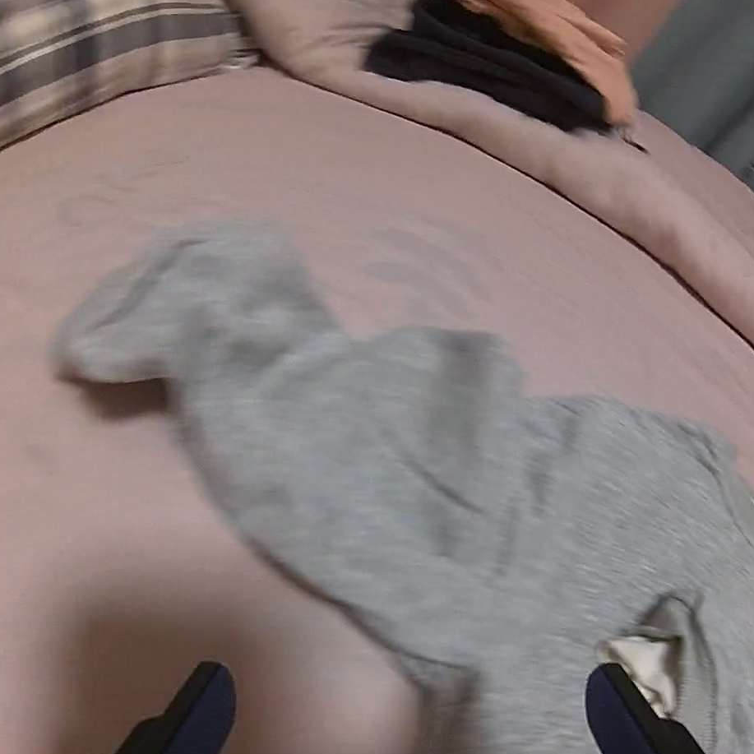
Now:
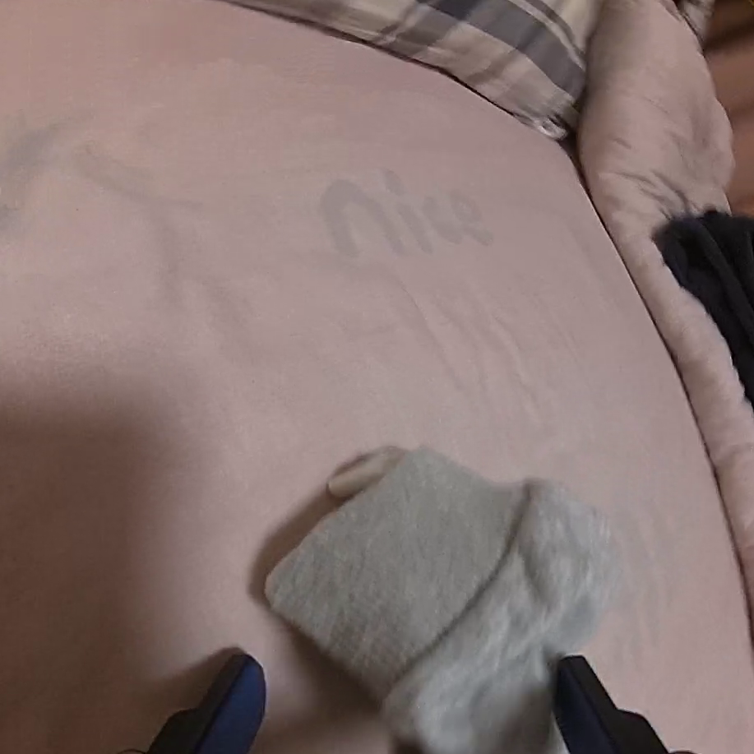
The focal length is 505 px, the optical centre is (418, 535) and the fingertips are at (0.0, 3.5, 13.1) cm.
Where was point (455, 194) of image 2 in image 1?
[153, 151]
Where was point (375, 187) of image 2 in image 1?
[86, 187]
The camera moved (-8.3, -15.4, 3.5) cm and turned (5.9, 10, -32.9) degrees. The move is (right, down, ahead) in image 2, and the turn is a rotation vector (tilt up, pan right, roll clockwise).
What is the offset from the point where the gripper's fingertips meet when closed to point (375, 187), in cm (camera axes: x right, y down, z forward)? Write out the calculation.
In image 1: (86, 187)
Lens distortion: too large to triangulate
Depth ≈ 19.6 cm
Right of the camera ≈ -2.0 cm
Down from the camera ≈ -16.4 cm
Offset = (right, down, depth) - fingertips = (-2.0, -16.4, 19.6) - (0.0, 3.5, 13.1) = (-2.0, -19.9, 6.5) cm
Between the fingers? no
